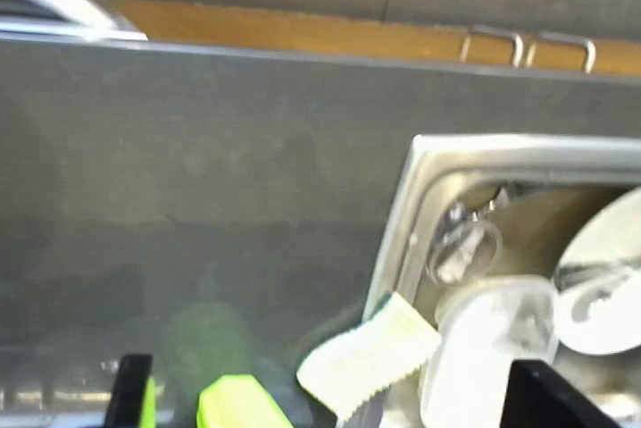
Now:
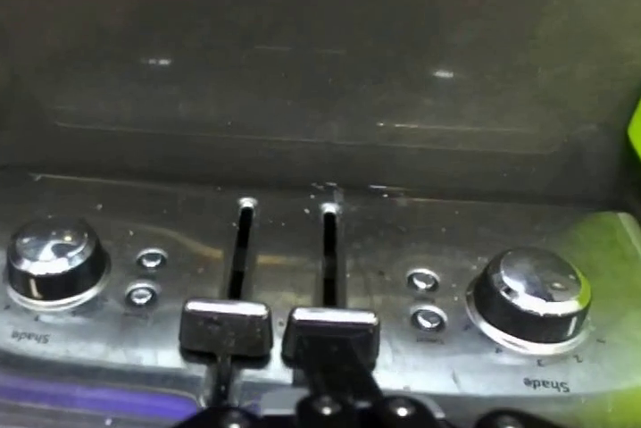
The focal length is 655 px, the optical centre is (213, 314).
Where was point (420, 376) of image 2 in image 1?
out of view
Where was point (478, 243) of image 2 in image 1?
out of view
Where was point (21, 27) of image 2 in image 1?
out of view
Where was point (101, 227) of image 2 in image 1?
out of view
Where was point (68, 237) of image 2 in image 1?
out of view
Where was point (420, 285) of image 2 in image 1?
out of view
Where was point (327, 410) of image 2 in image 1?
on the gripper
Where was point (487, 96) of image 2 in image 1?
hidden
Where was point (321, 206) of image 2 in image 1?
out of view
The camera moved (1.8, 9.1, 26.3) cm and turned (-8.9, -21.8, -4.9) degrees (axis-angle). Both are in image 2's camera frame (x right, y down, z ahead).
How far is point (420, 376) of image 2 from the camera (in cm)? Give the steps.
Match in image 1: out of view, so can't triangulate
Depth by eye: about 21.5 cm
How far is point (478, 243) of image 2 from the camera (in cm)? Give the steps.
Match in image 1: out of view, so can't triangulate
Depth by eye: about 26.0 cm
